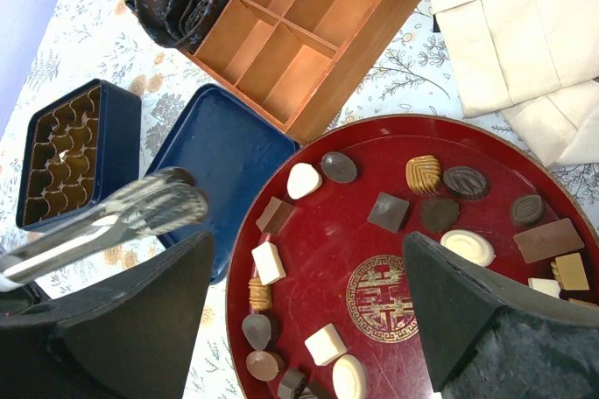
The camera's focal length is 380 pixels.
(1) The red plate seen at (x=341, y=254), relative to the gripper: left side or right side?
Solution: right
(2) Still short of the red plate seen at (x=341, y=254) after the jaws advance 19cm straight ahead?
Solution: no
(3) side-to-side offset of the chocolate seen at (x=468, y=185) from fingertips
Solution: right: 12.0cm
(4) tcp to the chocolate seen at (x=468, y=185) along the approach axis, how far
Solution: about 10.6cm
